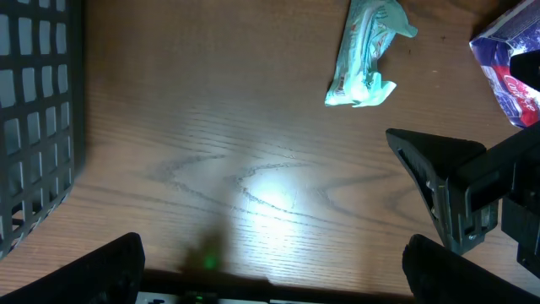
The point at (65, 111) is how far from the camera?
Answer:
~10.7 inches
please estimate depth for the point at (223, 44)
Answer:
~11.8 inches
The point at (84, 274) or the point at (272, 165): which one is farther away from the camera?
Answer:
The point at (272, 165)
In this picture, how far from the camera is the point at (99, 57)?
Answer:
~12.0 inches
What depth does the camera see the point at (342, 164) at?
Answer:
~13.6 inches
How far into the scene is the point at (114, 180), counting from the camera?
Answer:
~13.9 inches
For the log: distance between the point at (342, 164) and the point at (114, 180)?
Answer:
~11.6 inches
